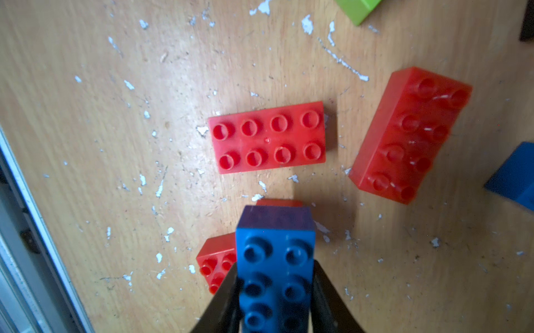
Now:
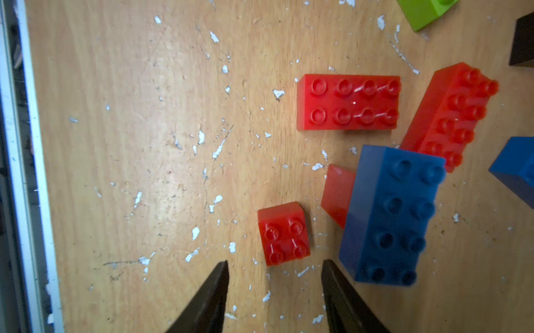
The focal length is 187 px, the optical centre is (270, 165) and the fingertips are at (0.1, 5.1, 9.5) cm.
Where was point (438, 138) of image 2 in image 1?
[384, 167]
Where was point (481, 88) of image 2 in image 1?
[441, 101]
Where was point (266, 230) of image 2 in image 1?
[203, 266]
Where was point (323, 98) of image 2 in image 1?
[230, 142]
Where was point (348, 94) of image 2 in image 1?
[257, 133]
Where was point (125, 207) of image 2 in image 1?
[102, 238]
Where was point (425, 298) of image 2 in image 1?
[401, 321]
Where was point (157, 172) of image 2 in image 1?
[116, 211]
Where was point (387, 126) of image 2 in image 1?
[312, 161]
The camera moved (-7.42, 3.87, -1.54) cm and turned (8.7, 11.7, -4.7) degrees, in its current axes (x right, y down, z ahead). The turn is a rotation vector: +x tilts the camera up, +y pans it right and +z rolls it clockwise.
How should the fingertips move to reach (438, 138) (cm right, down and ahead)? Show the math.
Same point in image 1: (384, 167)
Lens distortion: small
Corrected for the turn = (384, 167) rotated by (-8.7, -11.7, 4.7) degrees = (337, 201)
Shift in x = 337 − 438 = -101 px
Pixels from centre = 337 − 270 = 67 px
Depth = (focal length × move right − pixels from centre × move ahead) / shift = (187 × (-7.42) − 67 × (-1.54)) / (-101) = (-1387.54 − (-103.18)) / (-101) = -1284.36 / (-101) = 12.7 cm
Right of the camera = (x − centre x) × depth / focal length = (438 − 270) × 12.7 / 187 = 11.4 cm
Down from the camera = (y − centre y) × depth / focal length = (138 − 165) × 12.7 / 187 = -1.8 cm
Offset = (right, down, depth) − fingertips = (11.4, -1.8, 12.7) − (0.1, 5.1, 9.5) = (11.3, -6.9, 3.2) cm
Between the fingers? no
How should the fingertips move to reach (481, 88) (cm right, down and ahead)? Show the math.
Same point in image 1: (441, 101)
Lens distortion: small
Corrected for the turn = (441, 101) rotated by (-8.7, -11.7, 4.7) degrees = (380, 148)
Shift in x = 380 − 481 = -101 px
Pixels from centre = 380 − 270 = 110 px
Depth = (focal length × move right − pixels from centre × move ahead) / shift = (187 × (-7.42) − 110 × (-1.54)) / (-101) = (-1387.54 − (-169.4)) / (-101) = -1218.14 / (-101) = 12.1 cm
Right of the camera ≈ 13.7 cm
Down from the camera ≈ -4.7 cm
Offset = (right, down, depth) − fingertips = (13.7, -4.7, 12.1) − (0.1, 5.1, 9.5) = (13.6, -9.8, 2.6) cm
Between the fingers? no
